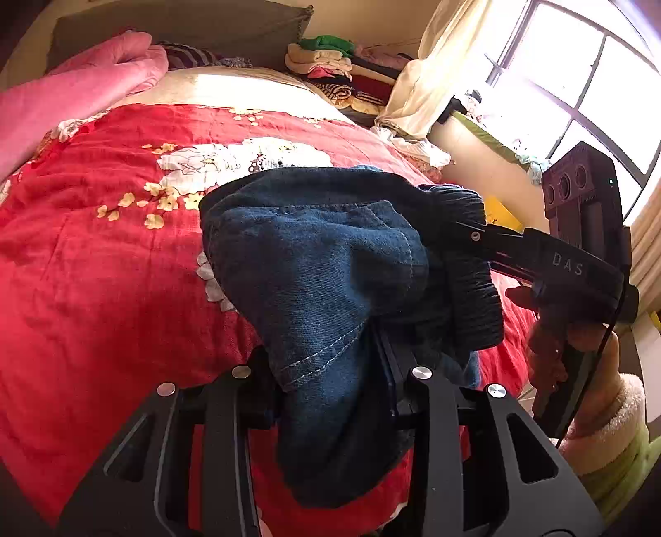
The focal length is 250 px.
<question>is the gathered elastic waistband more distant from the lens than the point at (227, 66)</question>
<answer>no</answer>
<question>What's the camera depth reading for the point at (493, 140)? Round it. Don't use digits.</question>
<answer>one hundred thirty centimetres</answer>
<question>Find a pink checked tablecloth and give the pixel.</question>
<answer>not in view</answer>
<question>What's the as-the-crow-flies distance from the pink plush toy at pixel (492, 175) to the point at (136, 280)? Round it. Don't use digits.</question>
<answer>pink plush toy not found</answer>
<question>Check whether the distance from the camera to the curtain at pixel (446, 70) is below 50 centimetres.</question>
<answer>no</answer>
